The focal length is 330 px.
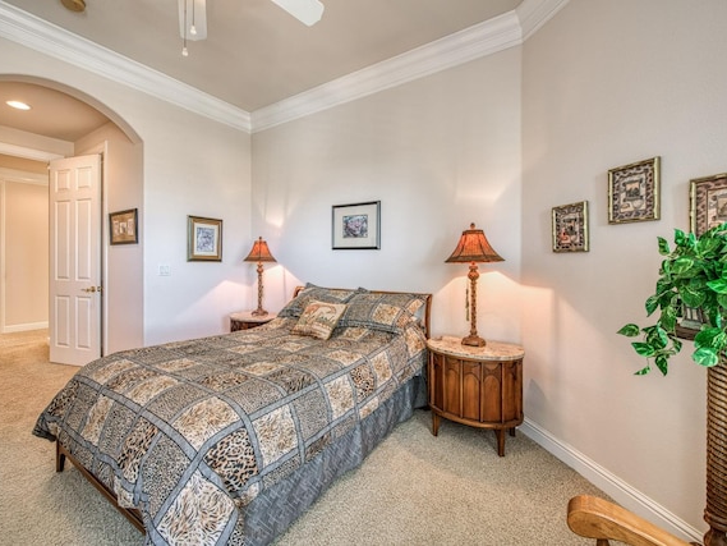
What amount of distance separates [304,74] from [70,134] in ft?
10.9

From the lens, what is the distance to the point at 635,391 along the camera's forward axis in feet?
5.58

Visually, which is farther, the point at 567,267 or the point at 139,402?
the point at 567,267

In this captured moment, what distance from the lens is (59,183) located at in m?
3.88

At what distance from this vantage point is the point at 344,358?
202cm

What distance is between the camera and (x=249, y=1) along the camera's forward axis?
89.1 inches

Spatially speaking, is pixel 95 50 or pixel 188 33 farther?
pixel 95 50

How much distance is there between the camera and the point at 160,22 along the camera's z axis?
8.02 feet

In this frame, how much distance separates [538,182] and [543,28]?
40.0 inches

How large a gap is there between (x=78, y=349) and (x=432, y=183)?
4.29 meters

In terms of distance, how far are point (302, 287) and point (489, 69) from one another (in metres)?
2.55

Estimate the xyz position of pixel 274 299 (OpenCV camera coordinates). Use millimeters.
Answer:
(-1070, 319, 3933)

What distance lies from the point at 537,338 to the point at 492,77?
199cm

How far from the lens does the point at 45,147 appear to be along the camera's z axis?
4.22m

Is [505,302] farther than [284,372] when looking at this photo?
Yes

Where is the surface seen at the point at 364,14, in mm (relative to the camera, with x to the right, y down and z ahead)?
(3, -1867, 2426)

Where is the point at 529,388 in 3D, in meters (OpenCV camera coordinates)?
(1.19, 0.83, 2.46)

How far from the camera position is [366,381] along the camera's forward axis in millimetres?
1998

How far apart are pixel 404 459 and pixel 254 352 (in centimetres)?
115

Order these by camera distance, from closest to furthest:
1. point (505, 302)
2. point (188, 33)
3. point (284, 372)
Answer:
point (284, 372) → point (188, 33) → point (505, 302)

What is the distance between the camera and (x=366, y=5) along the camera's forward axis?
2.34 m

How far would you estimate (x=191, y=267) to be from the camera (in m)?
3.55

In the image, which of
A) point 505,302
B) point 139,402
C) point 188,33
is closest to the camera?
point 139,402
